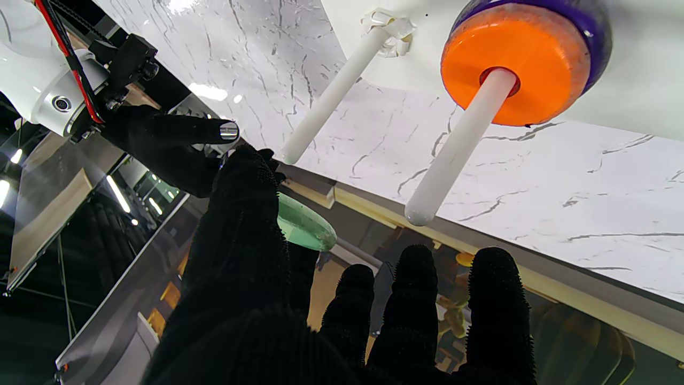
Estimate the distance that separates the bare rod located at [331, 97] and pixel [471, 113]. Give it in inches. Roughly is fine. 3
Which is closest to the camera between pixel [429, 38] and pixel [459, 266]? pixel [429, 38]
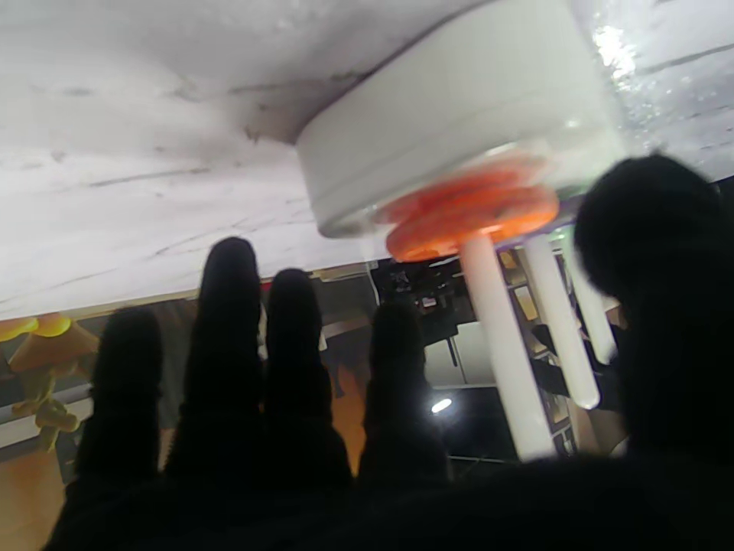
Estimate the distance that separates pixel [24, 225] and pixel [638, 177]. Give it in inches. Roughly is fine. 7
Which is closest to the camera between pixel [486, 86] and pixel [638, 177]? pixel [638, 177]
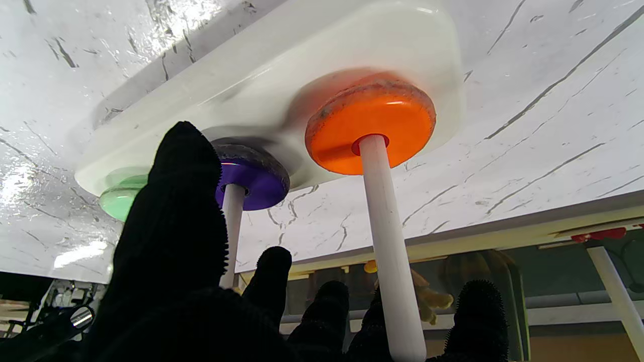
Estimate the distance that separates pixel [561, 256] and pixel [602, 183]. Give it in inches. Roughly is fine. 12
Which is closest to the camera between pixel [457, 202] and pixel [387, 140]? pixel [387, 140]
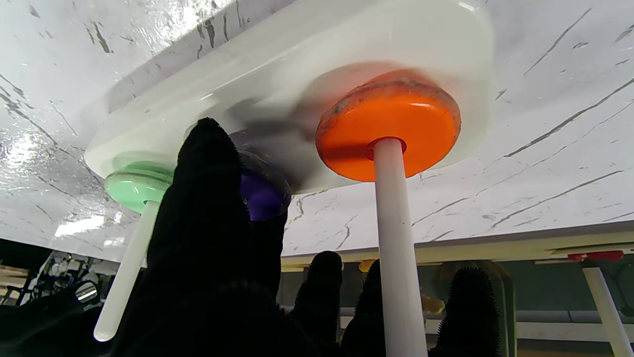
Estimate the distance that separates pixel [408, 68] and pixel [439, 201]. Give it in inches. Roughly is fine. 7
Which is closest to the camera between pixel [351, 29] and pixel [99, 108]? pixel [351, 29]
